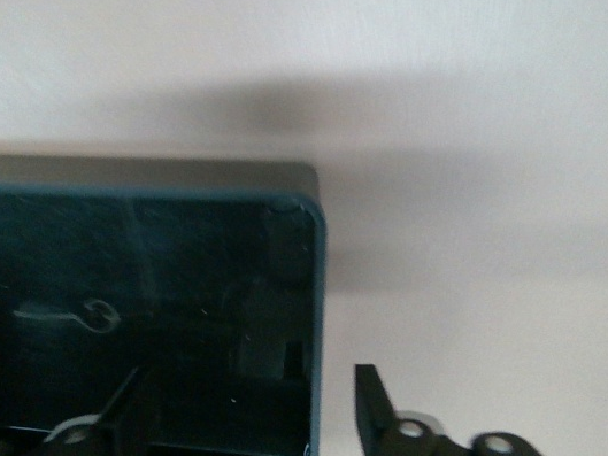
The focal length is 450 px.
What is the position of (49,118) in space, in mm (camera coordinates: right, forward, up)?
(-150, 254, 65)

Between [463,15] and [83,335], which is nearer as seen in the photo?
[463,15]

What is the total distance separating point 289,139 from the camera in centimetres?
24.5

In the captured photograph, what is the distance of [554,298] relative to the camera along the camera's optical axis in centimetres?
26.1

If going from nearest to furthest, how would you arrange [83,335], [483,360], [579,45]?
[579,45]
[483,360]
[83,335]

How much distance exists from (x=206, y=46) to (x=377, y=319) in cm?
18.7

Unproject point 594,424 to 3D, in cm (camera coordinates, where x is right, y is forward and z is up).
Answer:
(18.1, 28.6, -12.3)

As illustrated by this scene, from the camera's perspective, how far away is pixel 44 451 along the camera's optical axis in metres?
0.11

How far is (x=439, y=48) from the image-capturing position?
0.730 feet

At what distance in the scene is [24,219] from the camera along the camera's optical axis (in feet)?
0.91

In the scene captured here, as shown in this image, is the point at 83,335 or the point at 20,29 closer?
the point at 20,29

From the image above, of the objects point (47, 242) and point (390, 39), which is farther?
point (47, 242)

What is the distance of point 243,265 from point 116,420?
161 millimetres

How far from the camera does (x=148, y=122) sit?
0.25m

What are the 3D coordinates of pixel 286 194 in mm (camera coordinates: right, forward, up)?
(-7, 166, 12)

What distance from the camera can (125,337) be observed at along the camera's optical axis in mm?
304

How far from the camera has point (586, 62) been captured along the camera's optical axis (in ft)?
0.72

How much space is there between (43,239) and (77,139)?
0.07 metres

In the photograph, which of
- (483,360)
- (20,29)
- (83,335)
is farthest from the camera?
(83,335)

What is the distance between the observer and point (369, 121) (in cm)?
23.8

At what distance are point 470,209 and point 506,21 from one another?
3.78 inches

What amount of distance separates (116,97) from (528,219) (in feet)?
0.79

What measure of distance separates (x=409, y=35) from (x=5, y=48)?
0.738 ft
